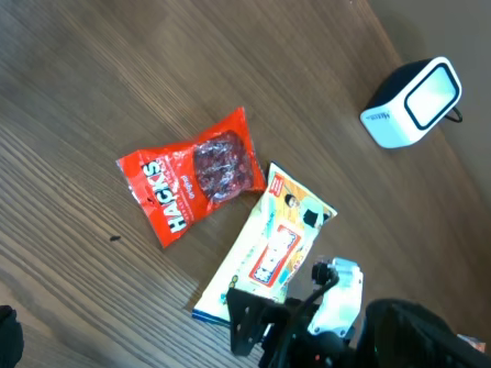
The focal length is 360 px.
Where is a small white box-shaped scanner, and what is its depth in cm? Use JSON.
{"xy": [416, 95], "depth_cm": 51.8}
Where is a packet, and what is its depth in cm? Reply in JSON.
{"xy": [188, 176], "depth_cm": 41.0}
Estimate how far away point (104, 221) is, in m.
0.404
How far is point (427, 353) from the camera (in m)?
0.074
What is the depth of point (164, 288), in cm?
44.4
